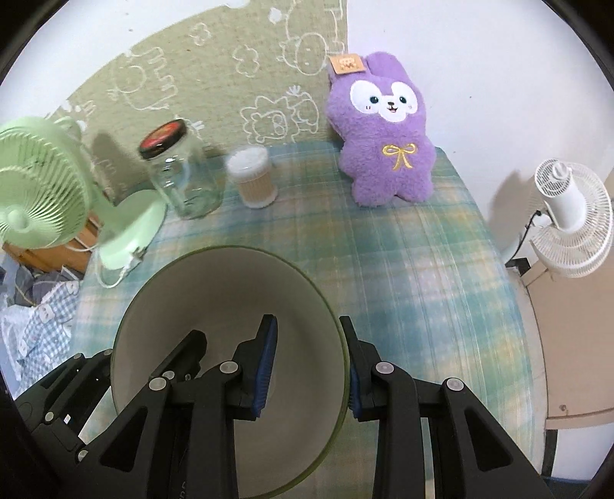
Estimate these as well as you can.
more remote of the point at (292, 124) and the point at (193, 91) = The point at (292, 124)
more distant: the point at (265, 68) or the point at (226, 395) = The point at (265, 68)
estimated depth of the point at (296, 64) = 24.8 centimetres
the point at (225, 226) depth (from camera) = 31.4 centimetres
the point at (406, 136) distance from lens = 23.4 centimetres
direct distance the point at (296, 64)–the point at (292, 124) = 10.8 centimetres
